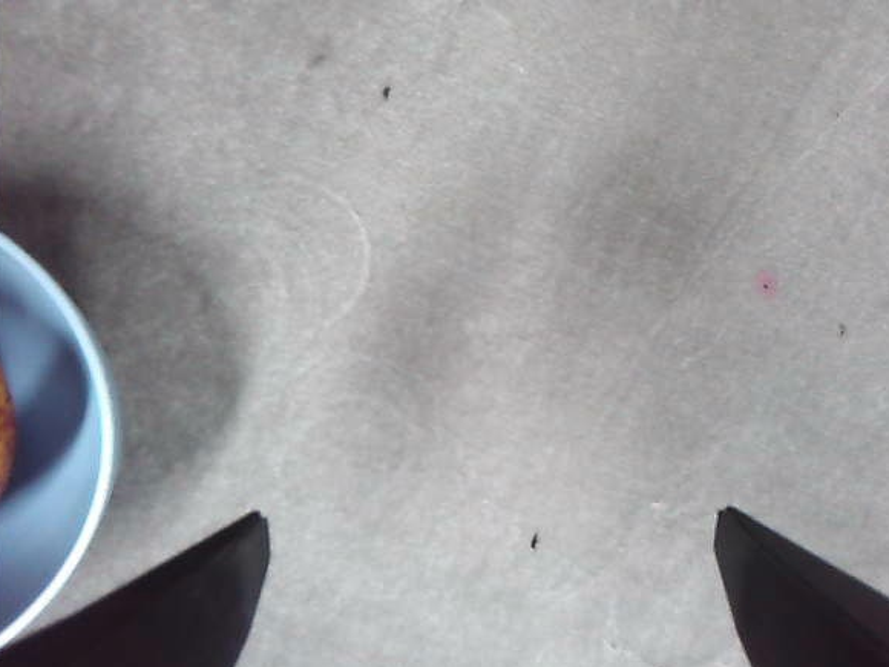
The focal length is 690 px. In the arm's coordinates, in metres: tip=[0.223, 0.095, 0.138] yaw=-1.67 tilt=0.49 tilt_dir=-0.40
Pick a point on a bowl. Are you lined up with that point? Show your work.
Bowl: pixel (59, 459)
Spot straight below the gripper: (438, 482)
Gap right in the image ≈ -0.115 m
Gap up in the image ≈ 0.008 m
Image right, in the arm's axes = (cos(yaw), sin(yaw)) = (cos(-1.67), sin(-1.67)) = (-0.099, -0.995)
Image up, in the arm's axes = (-sin(yaw), cos(yaw)) = (0.995, -0.099)
Move = gap right * image right + gap up * image up = -0.115 * (-0.099, -0.995) + 0.008 * (0.995, -0.099) = (0.019, 0.114) m
Target = tip + move = (0.223, 0.095) + (0.019, 0.114) = (0.242, 0.209) m
Distance to move = sqrt(0.019^2 + 0.114^2) = 0.116 m
Lined up (within 0.02 m)? 0.116 >= 0.02, so no
